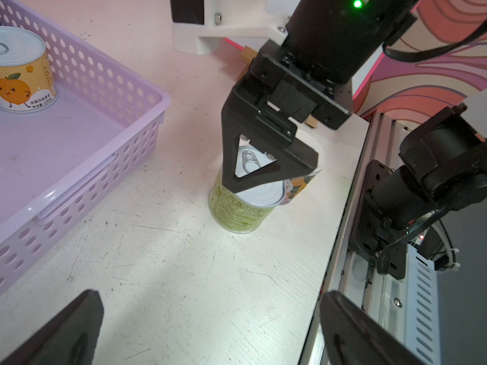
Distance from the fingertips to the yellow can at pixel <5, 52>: 0.326m.
